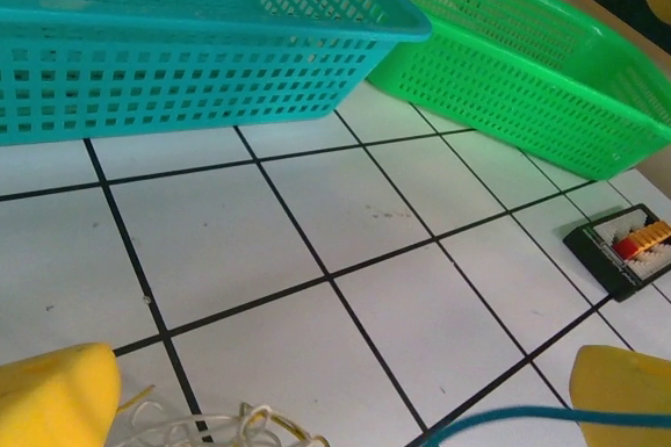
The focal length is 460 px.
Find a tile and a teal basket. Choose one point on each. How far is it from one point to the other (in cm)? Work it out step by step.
Tile: at (197, 226), depth ≈ 26.6 cm
Teal basket: at (113, 27), depth ≈ 20.6 cm
Gap across the image ≈ 9.6 cm
Depth gap = 26.6 - 20.6 = 6.0 cm
Straight-line distance = √(gap across the image² + depth gap²) = √(9.6² + 6.0²) = 11.3 cm
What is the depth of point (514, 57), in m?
0.37
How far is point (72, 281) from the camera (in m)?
0.22
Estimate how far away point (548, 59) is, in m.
0.62
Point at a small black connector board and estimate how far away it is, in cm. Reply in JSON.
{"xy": [590, 242], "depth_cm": 38.5}
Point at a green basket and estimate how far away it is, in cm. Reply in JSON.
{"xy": [516, 64], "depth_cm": 37.8}
